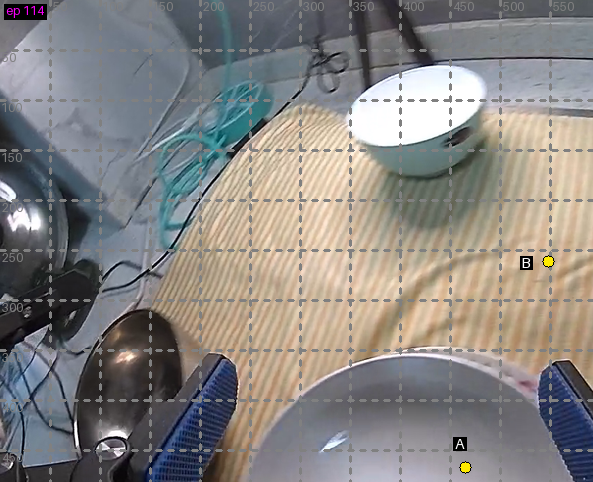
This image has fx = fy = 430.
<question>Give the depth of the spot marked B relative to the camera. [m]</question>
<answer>0.222 metres</answer>
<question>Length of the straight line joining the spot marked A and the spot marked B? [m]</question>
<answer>0.129 metres</answer>
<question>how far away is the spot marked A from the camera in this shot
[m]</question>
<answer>0.179 metres</answer>
